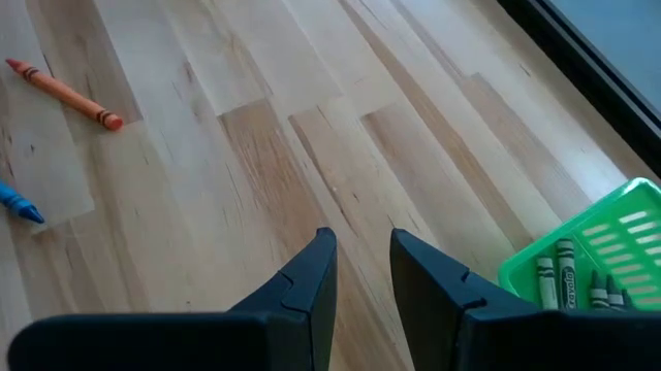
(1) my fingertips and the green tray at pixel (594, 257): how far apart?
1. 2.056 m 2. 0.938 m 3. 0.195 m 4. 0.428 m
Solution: 3
